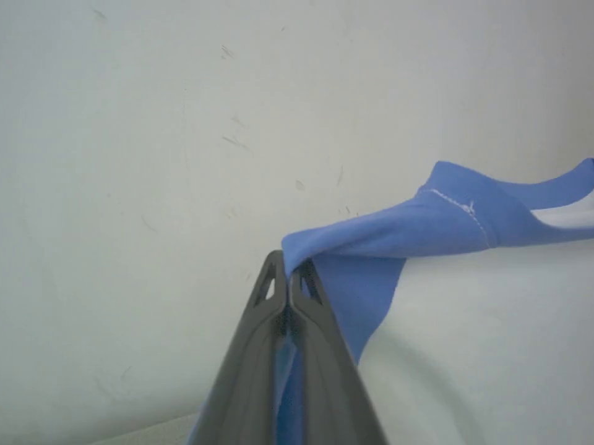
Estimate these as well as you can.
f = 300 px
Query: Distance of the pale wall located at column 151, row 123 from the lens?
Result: The pale wall located at column 151, row 123 sits about 0.341 meters away.
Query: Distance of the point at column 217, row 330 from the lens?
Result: The point at column 217, row 330 sits about 0.474 meters away.
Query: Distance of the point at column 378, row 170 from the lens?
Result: The point at column 378, row 170 sits about 0.440 meters away.
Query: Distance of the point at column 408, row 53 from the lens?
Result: The point at column 408, row 53 sits about 0.388 meters away.
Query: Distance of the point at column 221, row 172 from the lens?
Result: The point at column 221, row 172 sits about 0.383 meters away.
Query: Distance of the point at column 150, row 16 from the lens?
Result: The point at column 150, row 16 sits about 0.301 meters away.
